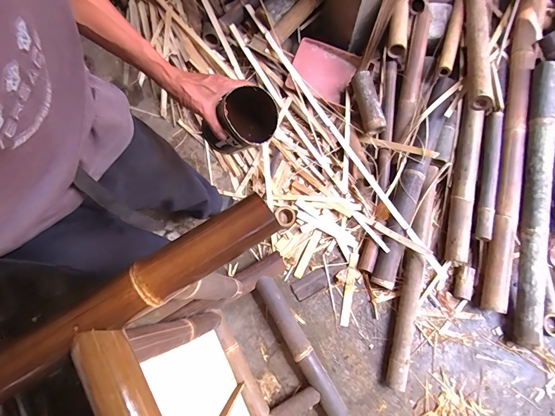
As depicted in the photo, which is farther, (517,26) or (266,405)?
(517,26)

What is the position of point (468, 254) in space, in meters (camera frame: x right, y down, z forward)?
(0.737, 0.179, 1.188)

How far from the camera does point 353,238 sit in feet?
4.098

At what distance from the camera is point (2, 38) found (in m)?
0.198

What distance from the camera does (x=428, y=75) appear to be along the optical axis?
1.326m

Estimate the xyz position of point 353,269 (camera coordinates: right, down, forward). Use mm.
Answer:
(299, 240, 1227)

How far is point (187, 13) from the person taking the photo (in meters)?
1.509

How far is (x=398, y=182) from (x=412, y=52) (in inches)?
24.76

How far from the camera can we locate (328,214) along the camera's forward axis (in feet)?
4.156

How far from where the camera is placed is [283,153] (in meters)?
1.330

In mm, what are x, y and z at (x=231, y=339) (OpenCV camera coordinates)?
(-162, 465, 1129)

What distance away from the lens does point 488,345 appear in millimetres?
1147

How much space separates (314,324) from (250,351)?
0.833 ft

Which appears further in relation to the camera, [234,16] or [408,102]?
[234,16]

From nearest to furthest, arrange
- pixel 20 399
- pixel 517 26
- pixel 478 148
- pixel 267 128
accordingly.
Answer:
pixel 267 128 < pixel 20 399 < pixel 478 148 < pixel 517 26

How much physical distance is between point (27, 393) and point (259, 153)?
3.758 ft

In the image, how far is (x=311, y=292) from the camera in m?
1.211

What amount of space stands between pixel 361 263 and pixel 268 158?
57.9 centimetres

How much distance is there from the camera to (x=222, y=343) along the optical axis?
111.0 cm

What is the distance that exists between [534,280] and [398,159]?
25.61 inches

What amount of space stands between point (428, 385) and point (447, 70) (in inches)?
47.68

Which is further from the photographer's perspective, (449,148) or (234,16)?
(234,16)

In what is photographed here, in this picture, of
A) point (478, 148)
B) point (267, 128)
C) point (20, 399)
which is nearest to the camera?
point (267, 128)
